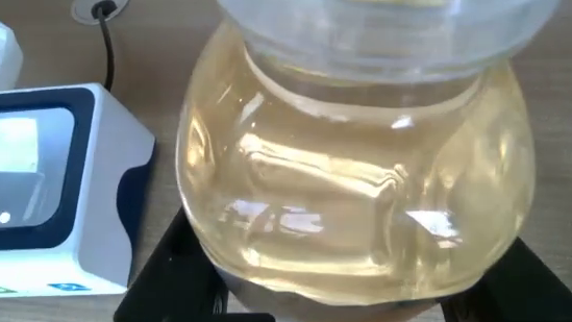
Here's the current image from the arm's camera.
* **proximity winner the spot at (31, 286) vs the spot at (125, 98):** The spot at (31, 286).
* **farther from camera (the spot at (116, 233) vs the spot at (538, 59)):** The spot at (538, 59).
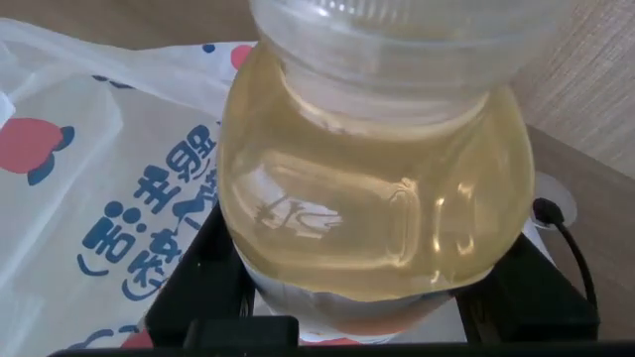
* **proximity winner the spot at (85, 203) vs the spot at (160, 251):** The spot at (85, 203).
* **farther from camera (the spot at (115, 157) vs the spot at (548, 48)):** The spot at (548, 48).
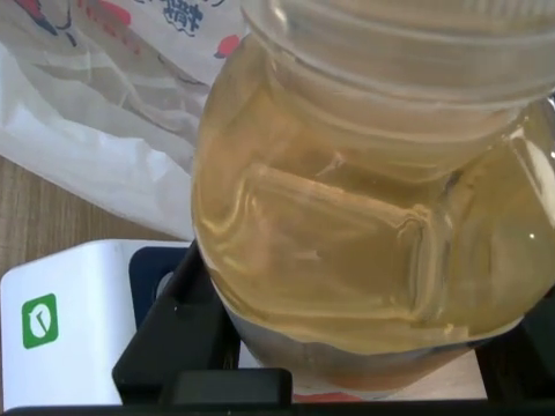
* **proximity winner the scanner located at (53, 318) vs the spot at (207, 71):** The scanner located at (53, 318).
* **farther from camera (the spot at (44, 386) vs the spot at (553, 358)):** The spot at (44, 386).
